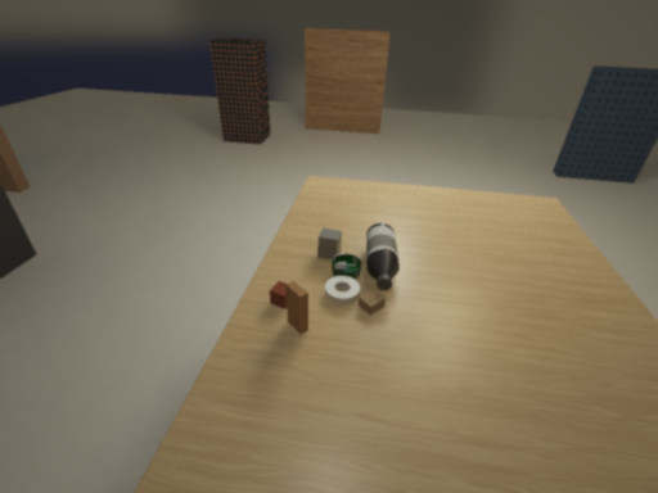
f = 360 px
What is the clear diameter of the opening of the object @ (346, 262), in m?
0.063
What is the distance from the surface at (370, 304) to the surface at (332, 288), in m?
0.085
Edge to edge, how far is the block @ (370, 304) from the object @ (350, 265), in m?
0.060
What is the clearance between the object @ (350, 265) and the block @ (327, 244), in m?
0.012
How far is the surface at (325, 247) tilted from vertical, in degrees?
0
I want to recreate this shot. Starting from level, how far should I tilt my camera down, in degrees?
34
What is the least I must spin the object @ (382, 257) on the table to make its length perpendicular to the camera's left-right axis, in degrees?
3
